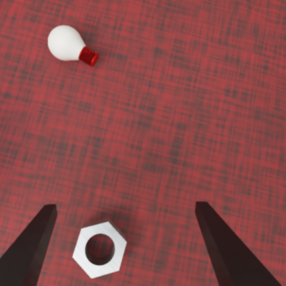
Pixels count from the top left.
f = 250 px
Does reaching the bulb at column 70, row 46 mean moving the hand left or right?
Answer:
left
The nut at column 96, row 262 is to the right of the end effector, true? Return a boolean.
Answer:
false
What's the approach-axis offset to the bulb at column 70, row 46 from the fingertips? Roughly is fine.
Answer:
4 inches
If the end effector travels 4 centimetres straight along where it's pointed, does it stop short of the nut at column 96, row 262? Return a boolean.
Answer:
false
